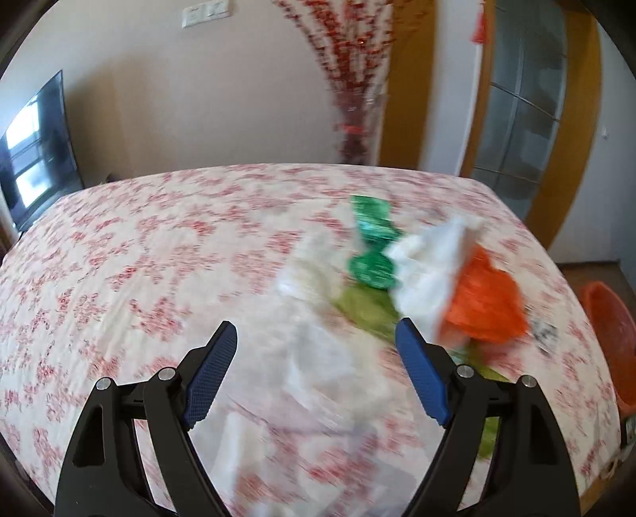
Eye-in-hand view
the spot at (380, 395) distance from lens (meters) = 0.144
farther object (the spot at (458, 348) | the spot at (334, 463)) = spot at (458, 348)
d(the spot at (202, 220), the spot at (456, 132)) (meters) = 0.922
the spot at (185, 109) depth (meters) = 0.670
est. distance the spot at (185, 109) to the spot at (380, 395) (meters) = 0.968
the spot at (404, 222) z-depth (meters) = 0.300
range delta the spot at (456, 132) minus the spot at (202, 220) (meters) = 0.446
